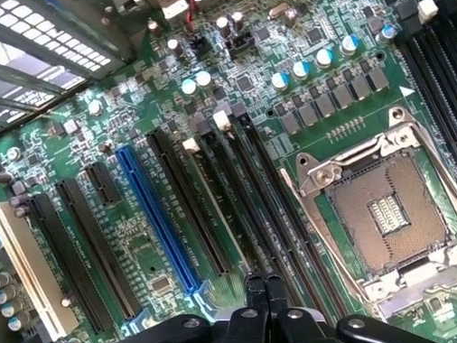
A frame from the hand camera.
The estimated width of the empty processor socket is 4.9 cm.
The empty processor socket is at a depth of 19.7 cm.
